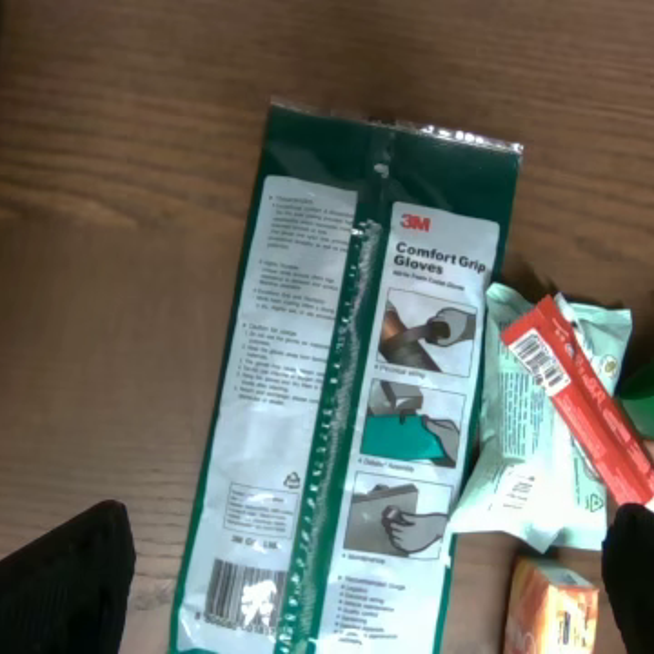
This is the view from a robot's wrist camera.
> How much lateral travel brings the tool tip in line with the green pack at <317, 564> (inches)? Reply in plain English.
The lateral move that lines the hand up with the green pack at <317, 564> is 0.9in left.
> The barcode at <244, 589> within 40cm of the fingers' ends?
Yes.
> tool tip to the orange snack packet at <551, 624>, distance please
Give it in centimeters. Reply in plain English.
From the end effector fingertips to the orange snack packet at <551, 624> it is 21.4cm.
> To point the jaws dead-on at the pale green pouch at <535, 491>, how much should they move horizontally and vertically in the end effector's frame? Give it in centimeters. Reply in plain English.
To center the pale green pouch at <535, 491> on the tool axis, the gripper moves 8.4cm right and 12.6cm down.
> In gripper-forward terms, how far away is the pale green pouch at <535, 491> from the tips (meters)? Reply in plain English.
Along the tool axis, the pale green pouch at <535, 491> sits beyond the tool tip by 0.153m.
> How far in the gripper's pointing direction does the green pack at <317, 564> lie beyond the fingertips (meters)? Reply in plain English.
The along-axis distance from the fingertips to the green pack at <317, 564> works out to 0.139m.
